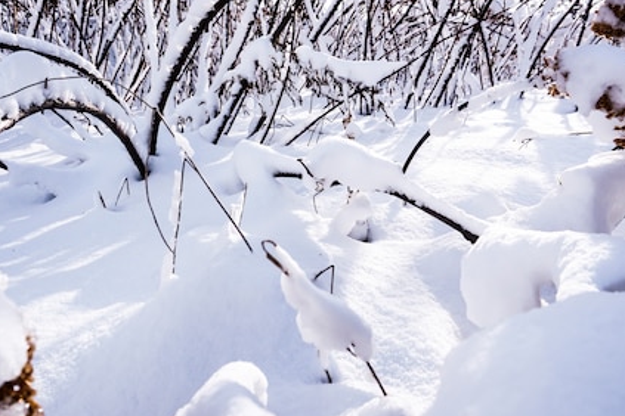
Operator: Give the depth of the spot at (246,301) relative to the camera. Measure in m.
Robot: I'd say 0.985 m.
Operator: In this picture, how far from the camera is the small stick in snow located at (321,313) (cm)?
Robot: Somewhere near 67.8 cm.
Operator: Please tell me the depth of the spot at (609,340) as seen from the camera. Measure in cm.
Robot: 49.4 cm.
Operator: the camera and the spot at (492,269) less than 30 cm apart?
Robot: nope
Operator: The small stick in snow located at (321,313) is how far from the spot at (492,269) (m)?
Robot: approx 0.266 m
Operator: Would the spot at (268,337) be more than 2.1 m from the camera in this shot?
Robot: nope
